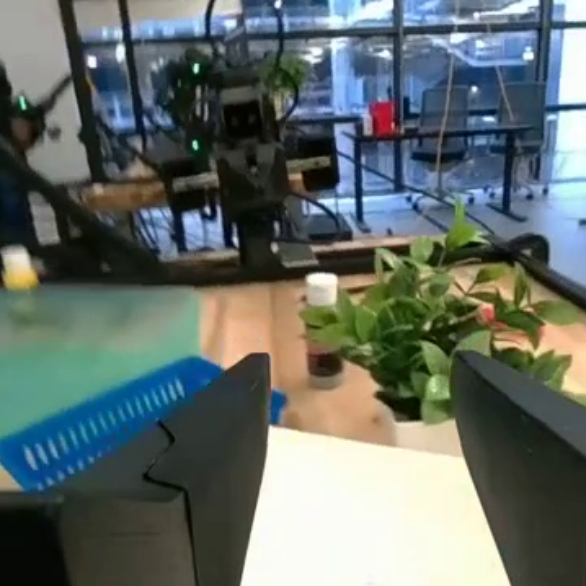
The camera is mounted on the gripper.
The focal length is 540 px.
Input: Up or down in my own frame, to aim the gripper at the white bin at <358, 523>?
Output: down
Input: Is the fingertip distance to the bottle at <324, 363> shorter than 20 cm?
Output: nope
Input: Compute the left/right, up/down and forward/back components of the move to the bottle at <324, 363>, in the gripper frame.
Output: left 0.9 cm, then down 17.1 cm, then forward 32.4 cm
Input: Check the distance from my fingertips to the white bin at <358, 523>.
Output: roughly 15.8 cm
